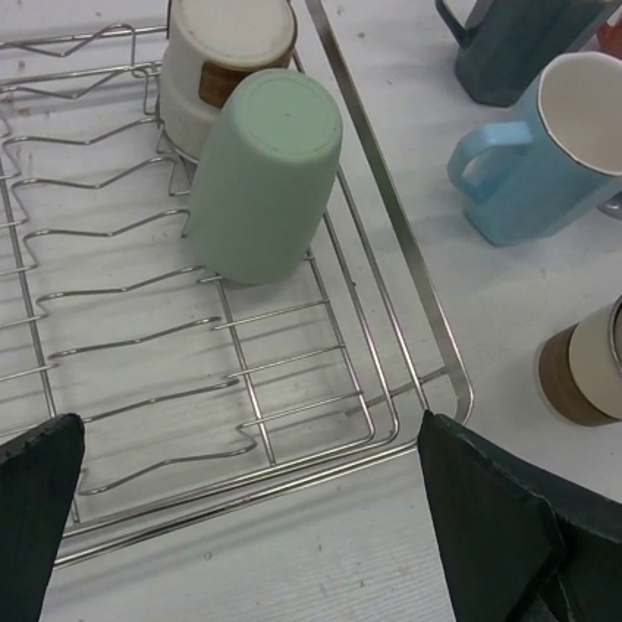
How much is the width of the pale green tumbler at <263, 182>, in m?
0.067 metres

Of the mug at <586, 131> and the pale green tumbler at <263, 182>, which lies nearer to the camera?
the pale green tumbler

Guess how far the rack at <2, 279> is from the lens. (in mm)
348 millimetres

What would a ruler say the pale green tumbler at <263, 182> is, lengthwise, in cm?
11.8 centimetres

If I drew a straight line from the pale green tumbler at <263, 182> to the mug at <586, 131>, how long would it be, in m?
0.223 metres

